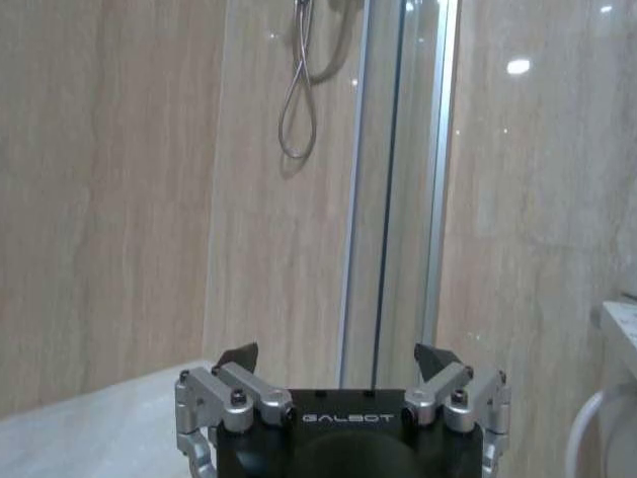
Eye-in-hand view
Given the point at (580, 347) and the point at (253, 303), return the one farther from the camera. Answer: the point at (253, 303)
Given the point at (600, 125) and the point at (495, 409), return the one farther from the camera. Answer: the point at (600, 125)
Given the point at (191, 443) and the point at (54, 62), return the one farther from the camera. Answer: the point at (54, 62)
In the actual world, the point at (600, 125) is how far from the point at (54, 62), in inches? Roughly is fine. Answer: 55 inches
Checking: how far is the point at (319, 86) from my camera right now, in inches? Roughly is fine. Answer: 45 inches
